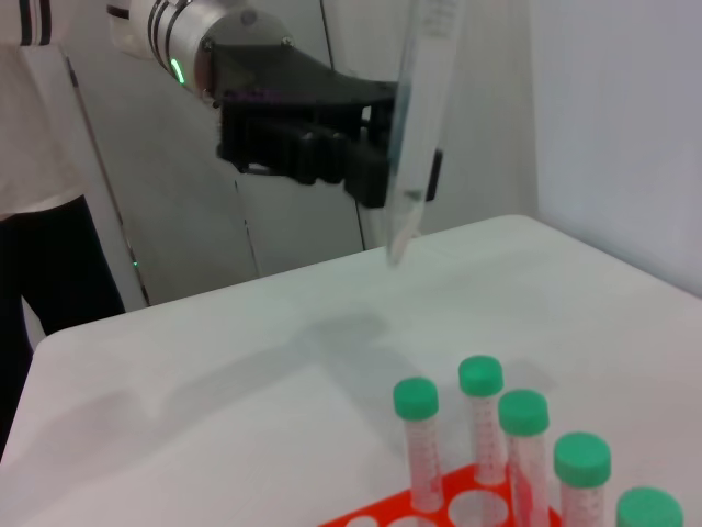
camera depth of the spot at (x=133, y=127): 72.5 inches.
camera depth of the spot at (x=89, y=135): 71.2 inches.
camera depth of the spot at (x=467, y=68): 46.0 inches.
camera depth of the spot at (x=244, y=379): 23.6 inches.
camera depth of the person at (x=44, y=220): 44.9 inches.
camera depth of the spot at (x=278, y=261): 81.5 inches.
